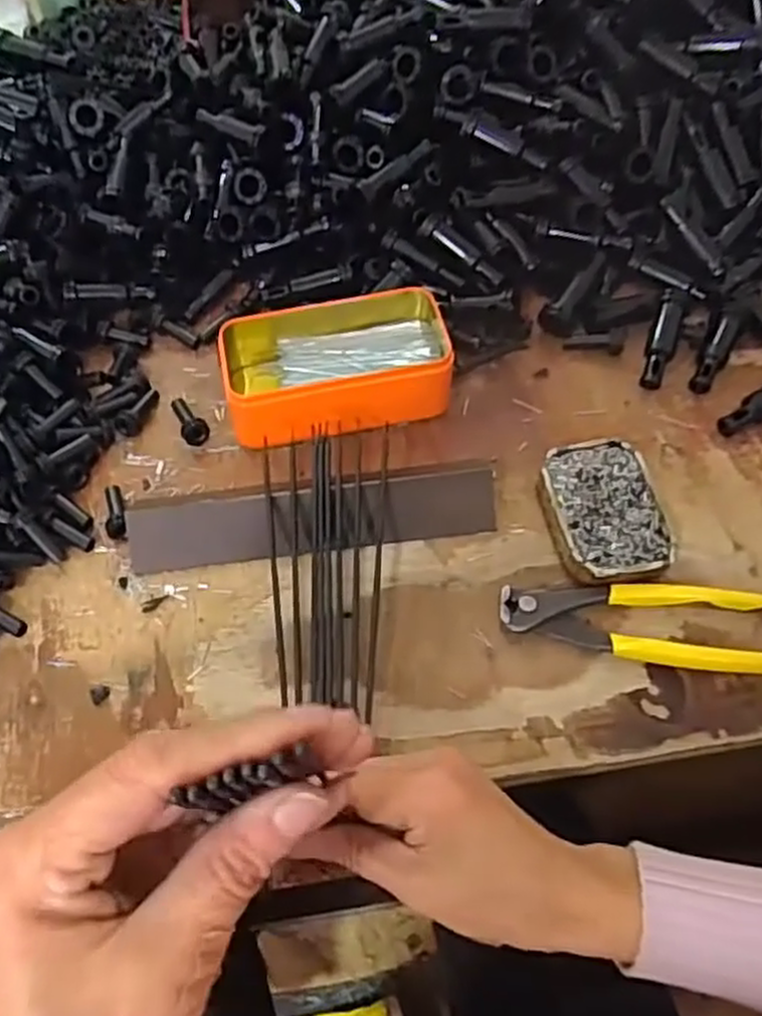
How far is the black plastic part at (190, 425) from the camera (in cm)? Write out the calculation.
Opposite edges: (171, 400), (205, 444)
Actual size ~ 3.8 cm
Size in pixels = sqrt((205 - 171)**2 + (444 - 400)**2) = 56 px
Focal length ~ 780 px
Depth = focal length * actual size / size in pixels = 780 * 3.8 / 56 = 52.9 cm
